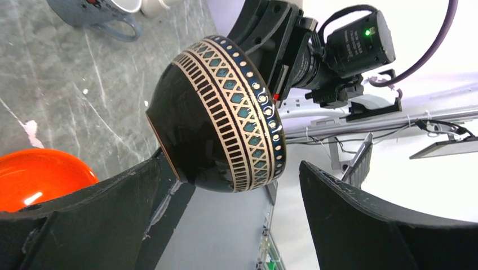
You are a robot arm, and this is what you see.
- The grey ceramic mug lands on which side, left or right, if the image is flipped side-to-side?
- Right
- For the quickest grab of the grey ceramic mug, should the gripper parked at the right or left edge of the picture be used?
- Left
